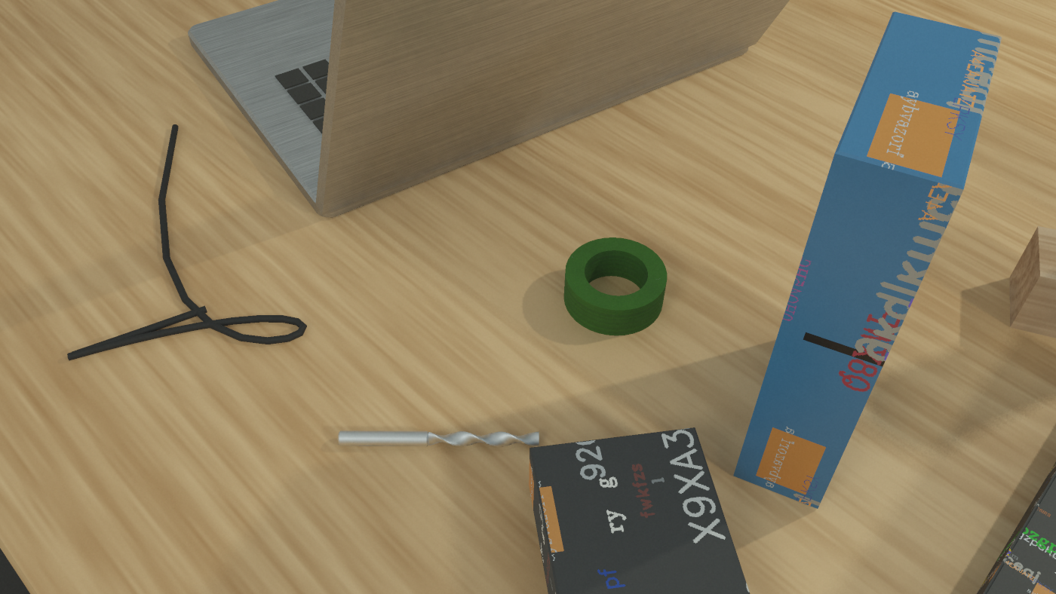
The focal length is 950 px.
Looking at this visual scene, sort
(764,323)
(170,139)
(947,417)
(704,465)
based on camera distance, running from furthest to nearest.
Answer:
(170,139), (764,323), (947,417), (704,465)

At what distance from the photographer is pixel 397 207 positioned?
0.536m

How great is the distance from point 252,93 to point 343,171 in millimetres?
145

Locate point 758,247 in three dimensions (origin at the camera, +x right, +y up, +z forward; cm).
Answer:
(12.6, 2.7, 51.7)

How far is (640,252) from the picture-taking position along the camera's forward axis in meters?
0.487

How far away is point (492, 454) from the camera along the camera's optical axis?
0.425 meters

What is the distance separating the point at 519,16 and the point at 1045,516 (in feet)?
1.003

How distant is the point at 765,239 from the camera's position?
1.712ft

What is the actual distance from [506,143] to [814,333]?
0.277 m

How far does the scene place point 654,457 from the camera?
0.388m

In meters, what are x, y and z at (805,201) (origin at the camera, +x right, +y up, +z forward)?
(0.160, 0.055, 0.544)

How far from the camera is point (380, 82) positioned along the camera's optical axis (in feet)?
1.384

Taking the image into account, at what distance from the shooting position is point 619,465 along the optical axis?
38.5cm

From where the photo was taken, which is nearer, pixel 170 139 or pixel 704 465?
pixel 704 465

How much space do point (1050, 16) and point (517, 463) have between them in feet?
1.776

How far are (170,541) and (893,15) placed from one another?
0.349 meters

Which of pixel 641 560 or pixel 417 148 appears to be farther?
pixel 417 148

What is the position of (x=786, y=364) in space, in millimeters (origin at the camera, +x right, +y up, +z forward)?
(97, -25, 356)

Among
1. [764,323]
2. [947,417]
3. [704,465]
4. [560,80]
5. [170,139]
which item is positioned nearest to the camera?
[704,465]

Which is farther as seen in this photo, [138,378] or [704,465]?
[138,378]

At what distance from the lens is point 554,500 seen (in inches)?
14.73

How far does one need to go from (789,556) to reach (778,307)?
14.1cm

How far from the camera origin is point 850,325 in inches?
12.94
